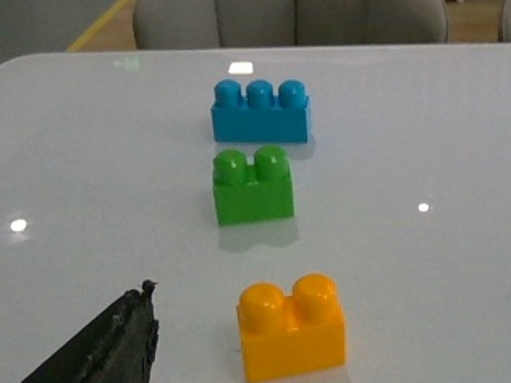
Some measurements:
the yellow block located at [291, 328] camera depth: 0.38 m.
required jaw opening for the yellow block located at [291, 328]: 0.06 m.
